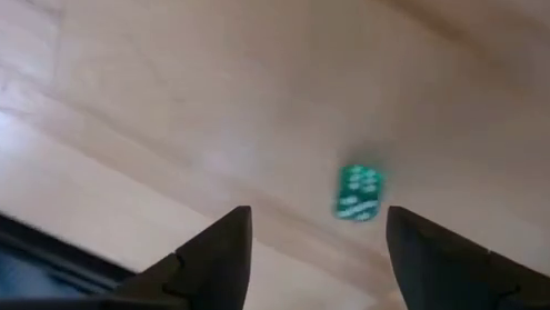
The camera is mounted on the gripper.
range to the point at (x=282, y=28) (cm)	9.8
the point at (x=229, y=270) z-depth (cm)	7.9
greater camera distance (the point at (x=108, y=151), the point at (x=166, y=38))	point at (x=108, y=151)
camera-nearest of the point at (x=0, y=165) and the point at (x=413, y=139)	point at (x=413, y=139)
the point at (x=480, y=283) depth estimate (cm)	6.1
